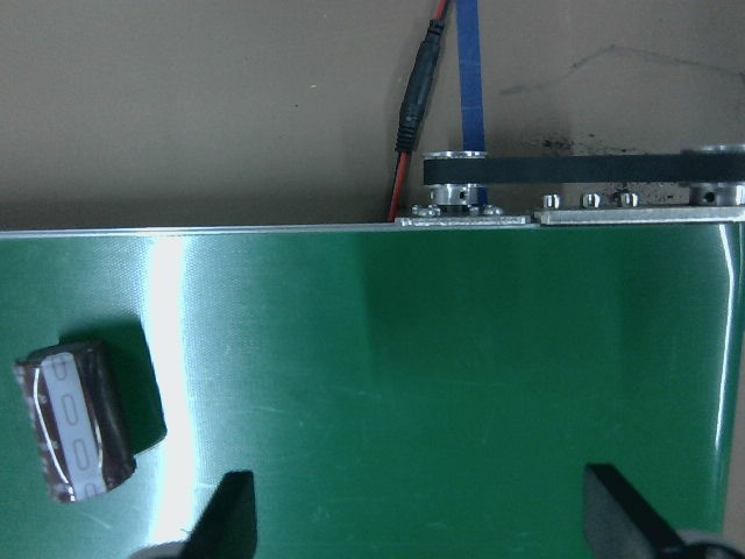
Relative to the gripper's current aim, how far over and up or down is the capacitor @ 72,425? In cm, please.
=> 12.5 left, then 0.1 up
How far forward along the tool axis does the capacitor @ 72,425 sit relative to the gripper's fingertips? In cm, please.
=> 4.1
